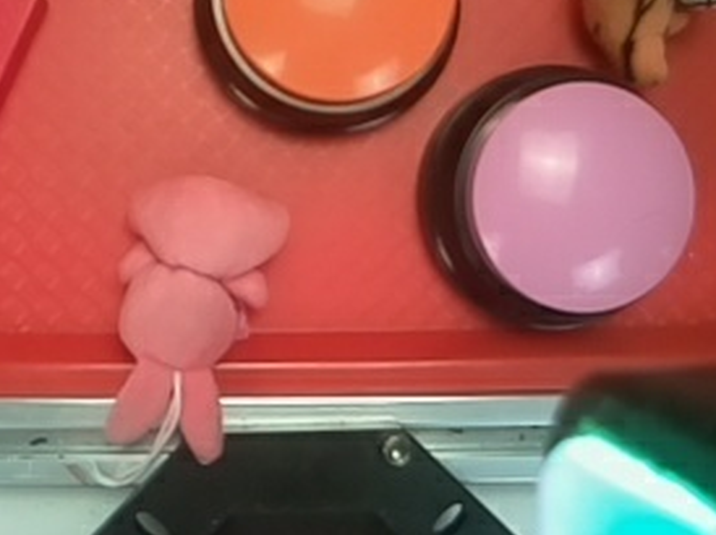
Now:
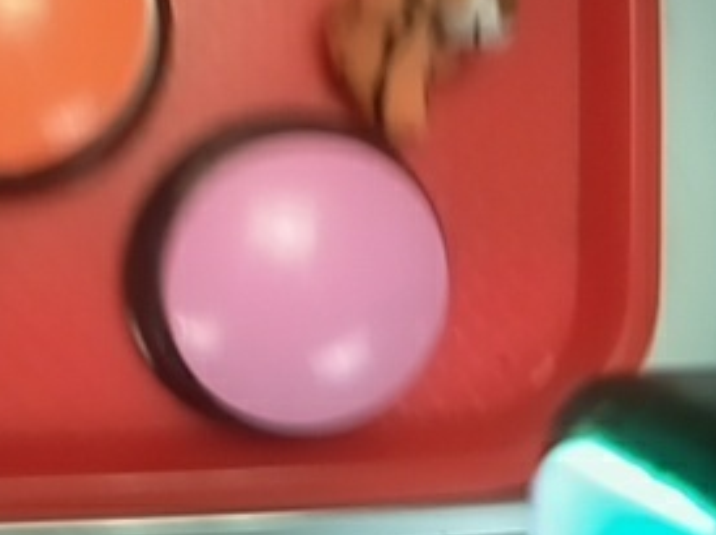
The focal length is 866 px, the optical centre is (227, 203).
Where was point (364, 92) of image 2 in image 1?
[615, 53]
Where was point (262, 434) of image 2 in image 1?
[539, 328]
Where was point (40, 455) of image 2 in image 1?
[354, 345]
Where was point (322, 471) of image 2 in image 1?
[588, 359]
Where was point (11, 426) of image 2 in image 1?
[329, 323]
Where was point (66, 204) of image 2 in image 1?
[372, 144]
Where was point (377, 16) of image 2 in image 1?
out of view
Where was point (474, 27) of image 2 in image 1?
out of view
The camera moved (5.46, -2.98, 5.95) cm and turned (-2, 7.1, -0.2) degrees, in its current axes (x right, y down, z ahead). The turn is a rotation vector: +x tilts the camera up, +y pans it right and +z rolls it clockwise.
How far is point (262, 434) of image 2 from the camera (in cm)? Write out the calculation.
In image 1: (539, 328)
Lens distortion: small
Without the rotation = (539, 328) rotated by (2, -7.1, 0.2) degrees = (421, 294)
Shift in x = 421 - 262 = 159 px
Pixels from centre = 421 - 227 = 194 px
Depth = (focal length * move right - pixels from centre * move ahead) / shift = (866 * 5.46 - 194 * 5.95) / 159 = (4728.36 - 1154.3) / 159 = 3574.06 / 159 = 22.5 cm
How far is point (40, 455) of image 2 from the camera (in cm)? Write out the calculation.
In image 1: (354, 345)
Lens distortion: small
Without the rotation = (354, 345) rotated by (2, -7.1, 0.2) degrees = (245, 313)
Shift in x = 245 - 40 = 205 px
Pixels from centre = 245 - 227 = 18 px
Depth = (focal length * move right - pixels from centre * move ahead) / shift = (866 * 5.46 - 18 * 5.95) / 205 = (4728.36 - 107.1) / 205 = 4621.26 / 205 = 22.5 cm
